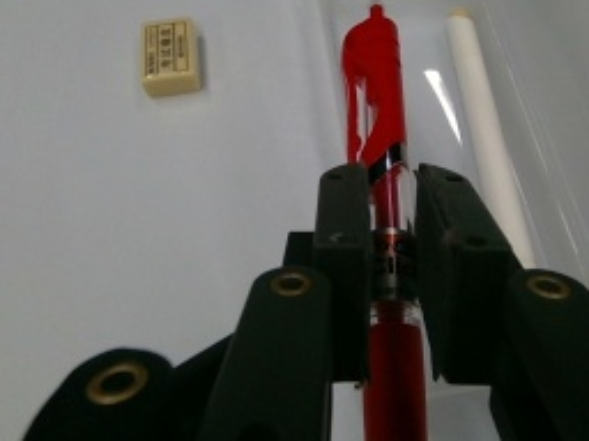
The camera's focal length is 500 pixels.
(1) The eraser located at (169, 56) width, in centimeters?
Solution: Maybe 2.4 cm.
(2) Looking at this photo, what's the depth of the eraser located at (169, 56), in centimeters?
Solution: Estimated at 21.1 cm.
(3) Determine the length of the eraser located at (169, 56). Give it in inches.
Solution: I make the eraser located at (169, 56) about 1.4 in.
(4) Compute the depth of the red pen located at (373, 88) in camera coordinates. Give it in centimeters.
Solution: Maybe 10.7 cm.
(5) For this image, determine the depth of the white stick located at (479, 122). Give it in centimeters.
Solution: It's about 20.0 cm away.
